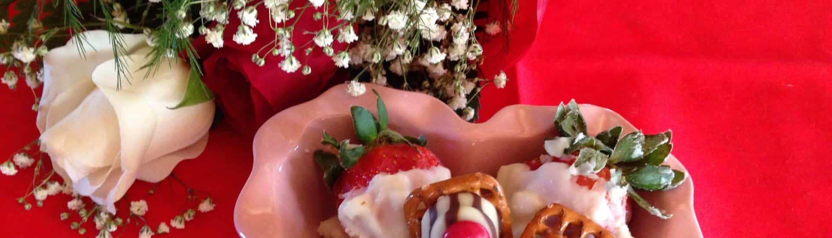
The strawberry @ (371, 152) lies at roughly 10 inches from the camera.
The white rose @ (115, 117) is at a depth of 10 inches.
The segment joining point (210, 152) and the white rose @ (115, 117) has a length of 2 inches.
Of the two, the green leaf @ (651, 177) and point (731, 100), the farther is point (731, 100).
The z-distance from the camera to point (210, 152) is 12 inches.
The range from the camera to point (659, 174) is 9 inches.
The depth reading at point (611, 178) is 9 inches.
